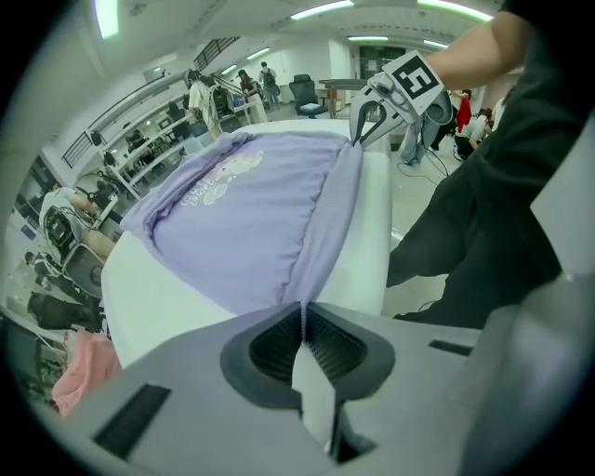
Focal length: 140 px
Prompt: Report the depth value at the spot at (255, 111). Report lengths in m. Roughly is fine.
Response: 2.70 m

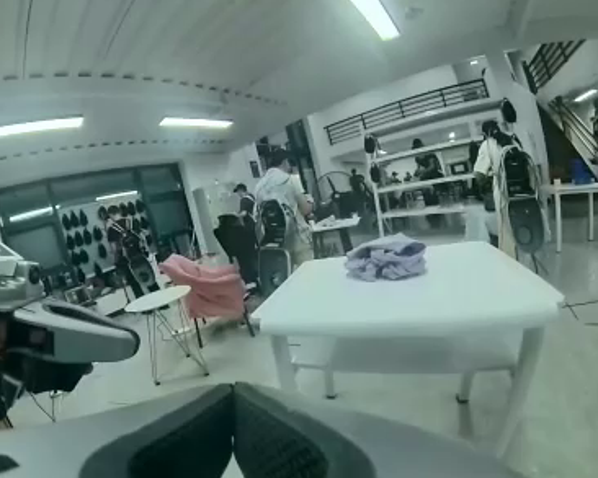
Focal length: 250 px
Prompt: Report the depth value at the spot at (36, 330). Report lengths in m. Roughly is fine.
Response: 0.11 m

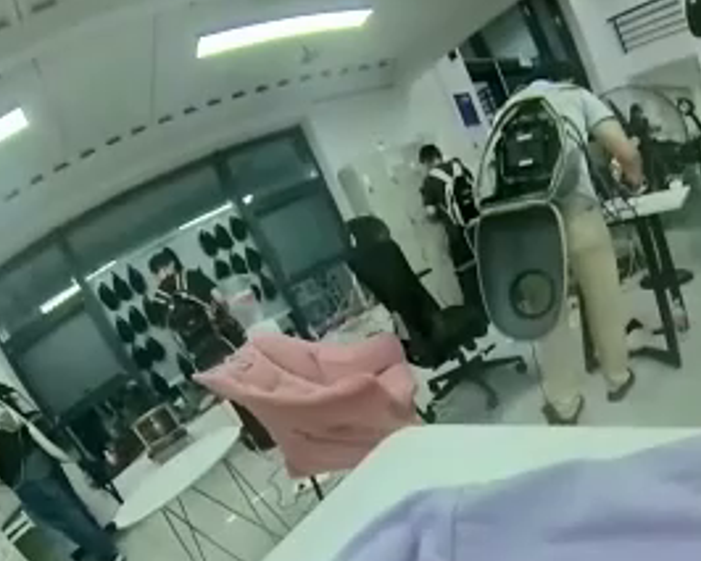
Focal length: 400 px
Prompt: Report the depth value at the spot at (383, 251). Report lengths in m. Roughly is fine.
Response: 1.89 m

